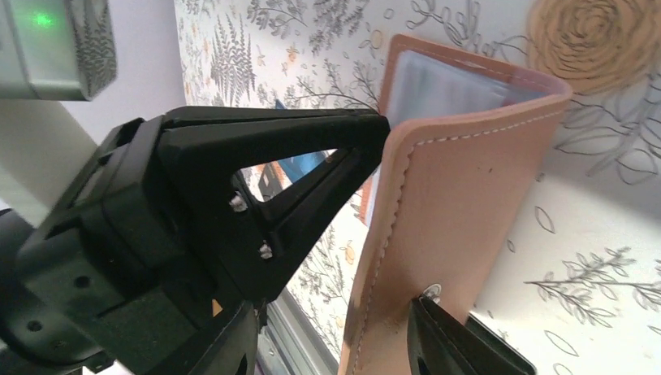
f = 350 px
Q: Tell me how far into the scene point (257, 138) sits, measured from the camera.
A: 10.6 cm
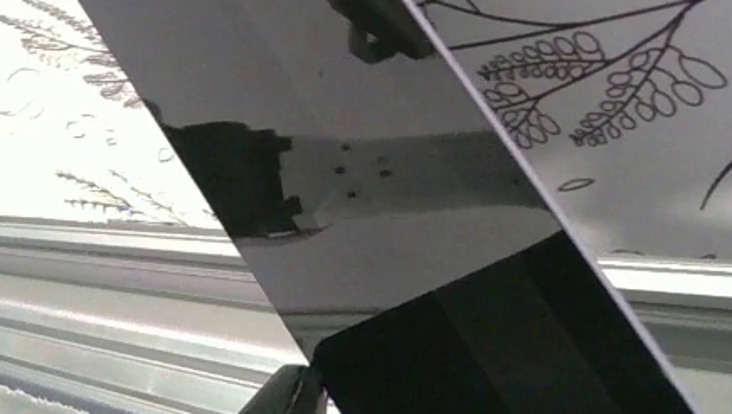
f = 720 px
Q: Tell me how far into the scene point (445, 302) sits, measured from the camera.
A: 7.5 cm
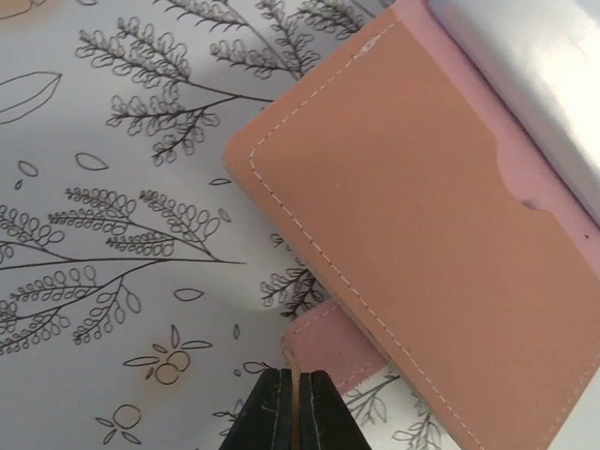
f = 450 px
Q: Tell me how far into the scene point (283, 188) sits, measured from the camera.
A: 8.6 cm
